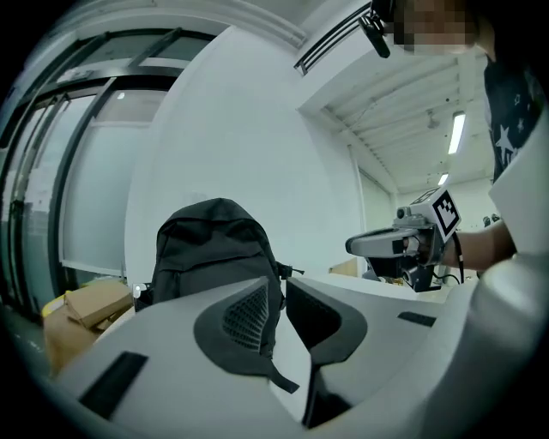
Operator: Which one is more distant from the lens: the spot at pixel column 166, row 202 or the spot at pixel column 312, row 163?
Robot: spot at pixel column 312, row 163
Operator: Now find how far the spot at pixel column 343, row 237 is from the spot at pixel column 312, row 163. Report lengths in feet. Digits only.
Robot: 2.9
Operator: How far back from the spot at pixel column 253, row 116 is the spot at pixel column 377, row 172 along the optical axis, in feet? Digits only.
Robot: 6.2
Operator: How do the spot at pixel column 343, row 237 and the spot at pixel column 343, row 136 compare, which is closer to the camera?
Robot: spot at pixel column 343, row 237
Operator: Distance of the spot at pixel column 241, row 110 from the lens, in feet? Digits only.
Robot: 2.7
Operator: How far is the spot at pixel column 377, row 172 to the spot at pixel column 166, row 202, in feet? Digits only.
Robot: 13.4
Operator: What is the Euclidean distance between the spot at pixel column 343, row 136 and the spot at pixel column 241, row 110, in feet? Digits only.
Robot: 5.5
